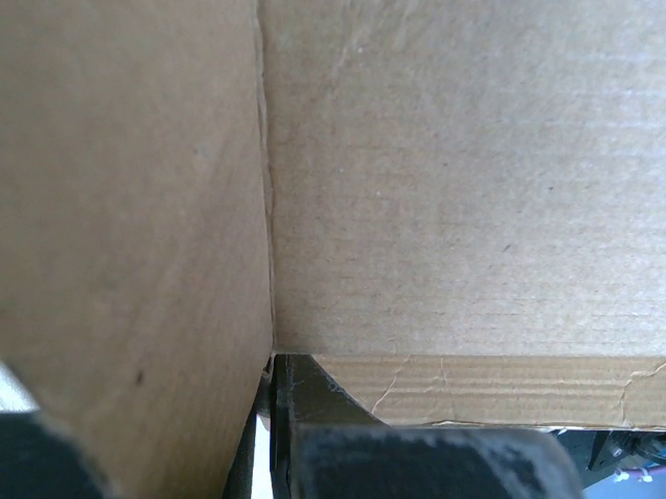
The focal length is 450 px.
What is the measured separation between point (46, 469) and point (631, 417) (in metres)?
0.21

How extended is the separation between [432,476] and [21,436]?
30 millimetres

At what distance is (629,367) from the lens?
187 mm

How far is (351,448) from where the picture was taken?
3.2 cm

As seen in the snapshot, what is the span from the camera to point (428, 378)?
0.18 meters

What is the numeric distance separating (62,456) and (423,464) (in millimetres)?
25

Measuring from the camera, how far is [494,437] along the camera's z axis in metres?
0.03

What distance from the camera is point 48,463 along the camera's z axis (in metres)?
0.03

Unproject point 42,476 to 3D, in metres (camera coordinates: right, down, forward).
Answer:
(-0.020, 0.016, 0.029)

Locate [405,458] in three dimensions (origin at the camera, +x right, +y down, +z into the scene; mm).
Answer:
(5, 15, 32)

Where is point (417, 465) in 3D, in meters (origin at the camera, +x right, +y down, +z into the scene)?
(0.006, 0.015, 0.032)

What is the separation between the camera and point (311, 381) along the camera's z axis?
92 millimetres

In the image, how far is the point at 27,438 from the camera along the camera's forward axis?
3.1 cm

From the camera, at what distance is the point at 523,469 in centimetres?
3.2

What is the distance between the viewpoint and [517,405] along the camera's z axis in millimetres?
175
